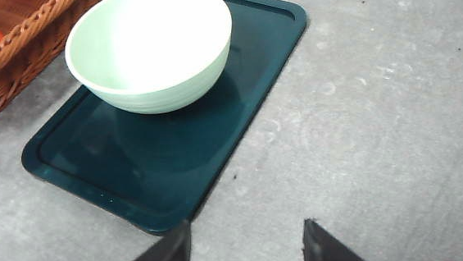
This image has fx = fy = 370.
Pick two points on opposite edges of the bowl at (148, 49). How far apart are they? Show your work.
Real size ≈ 12.9 cm
Edges: (65, 47), (229, 47)
Size in pixels = 229 - 65 = 164 px
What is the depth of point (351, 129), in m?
0.304
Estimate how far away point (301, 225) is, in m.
0.263
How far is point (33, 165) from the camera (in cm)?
30.3
